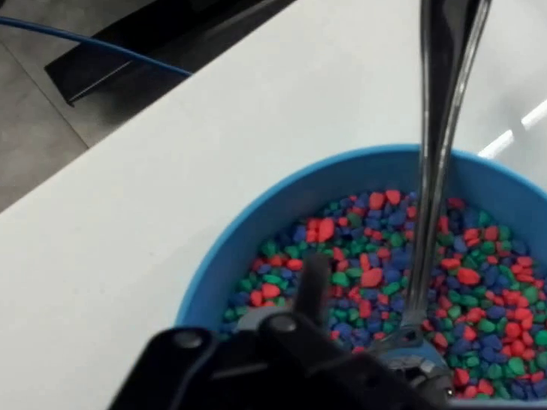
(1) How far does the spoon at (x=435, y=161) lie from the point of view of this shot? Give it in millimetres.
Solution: 181 millimetres
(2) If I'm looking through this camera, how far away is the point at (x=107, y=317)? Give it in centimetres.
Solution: 26.0 centimetres
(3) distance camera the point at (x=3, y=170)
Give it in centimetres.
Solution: 112.1 centimetres
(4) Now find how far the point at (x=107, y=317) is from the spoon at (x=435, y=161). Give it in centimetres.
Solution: 16.4 centimetres
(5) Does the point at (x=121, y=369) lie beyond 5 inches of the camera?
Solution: Yep
